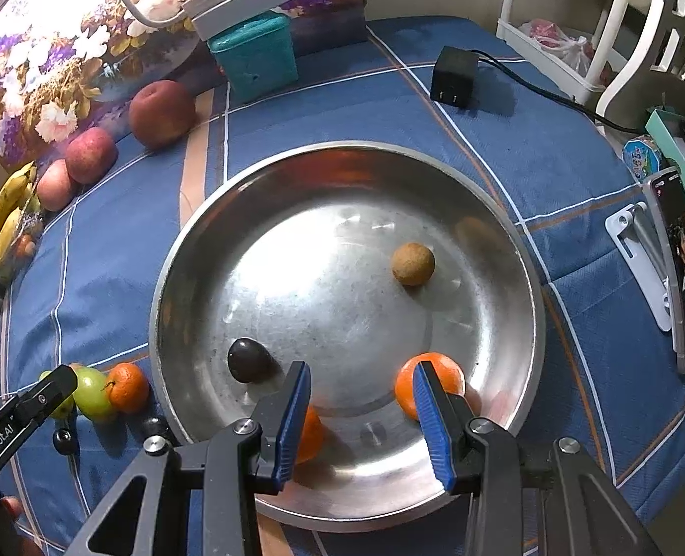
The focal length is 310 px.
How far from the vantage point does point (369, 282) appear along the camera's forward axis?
0.617 feet

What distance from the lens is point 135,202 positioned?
0.799 ft

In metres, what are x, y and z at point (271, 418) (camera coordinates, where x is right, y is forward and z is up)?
(-0.021, 0.080, -0.040)

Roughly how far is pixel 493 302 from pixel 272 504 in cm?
16.6

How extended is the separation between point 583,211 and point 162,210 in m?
0.352

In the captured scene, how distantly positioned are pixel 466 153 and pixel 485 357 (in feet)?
0.514

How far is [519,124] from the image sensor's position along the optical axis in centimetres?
22.4

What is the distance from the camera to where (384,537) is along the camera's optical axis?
128 mm

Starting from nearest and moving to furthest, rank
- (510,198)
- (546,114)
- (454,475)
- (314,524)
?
(454,475)
(314,524)
(510,198)
(546,114)

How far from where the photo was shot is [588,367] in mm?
145

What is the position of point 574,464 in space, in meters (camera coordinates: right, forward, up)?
(0.057, 0.048, -0.046)

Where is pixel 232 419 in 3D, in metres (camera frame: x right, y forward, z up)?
(-0.068, 0.162, -0.085)

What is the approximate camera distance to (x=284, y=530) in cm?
13.6

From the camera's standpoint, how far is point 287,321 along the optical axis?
186 millimetres

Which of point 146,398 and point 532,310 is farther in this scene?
point 146,398

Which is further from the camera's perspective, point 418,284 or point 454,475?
point 418,284

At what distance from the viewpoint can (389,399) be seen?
161mm

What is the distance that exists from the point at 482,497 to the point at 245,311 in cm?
17.4

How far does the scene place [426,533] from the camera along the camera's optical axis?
0.126m

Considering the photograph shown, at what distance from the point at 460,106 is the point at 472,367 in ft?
0.751

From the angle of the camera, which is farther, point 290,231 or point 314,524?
point 290,231

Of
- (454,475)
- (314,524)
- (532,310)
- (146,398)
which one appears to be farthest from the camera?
(146,398)

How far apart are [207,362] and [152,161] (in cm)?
23.1
